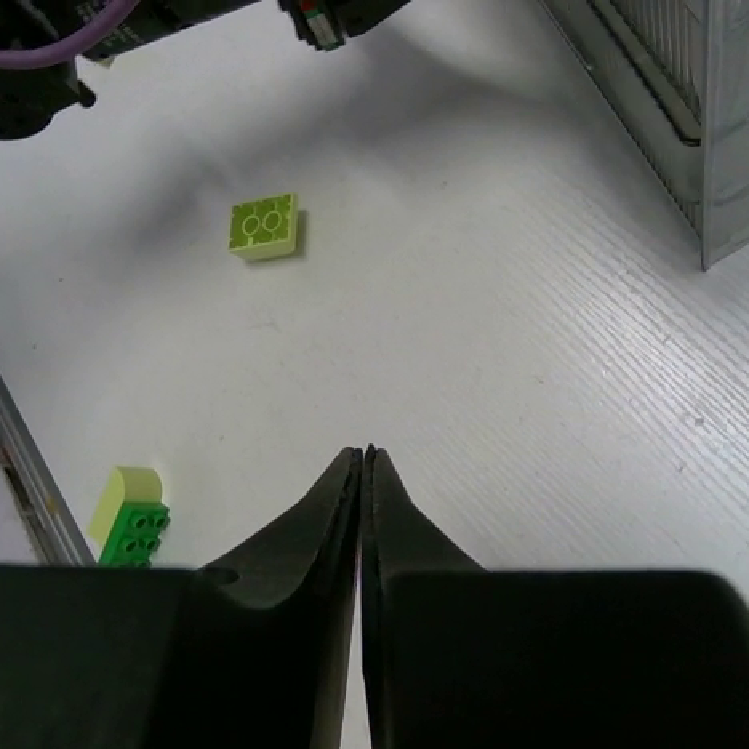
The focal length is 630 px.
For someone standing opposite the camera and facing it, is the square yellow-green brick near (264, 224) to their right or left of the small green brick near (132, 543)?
left
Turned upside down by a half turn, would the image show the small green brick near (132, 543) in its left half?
no
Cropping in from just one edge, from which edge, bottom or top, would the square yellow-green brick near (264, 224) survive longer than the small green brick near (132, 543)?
bottom
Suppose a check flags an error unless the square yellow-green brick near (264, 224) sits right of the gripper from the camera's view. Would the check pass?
no
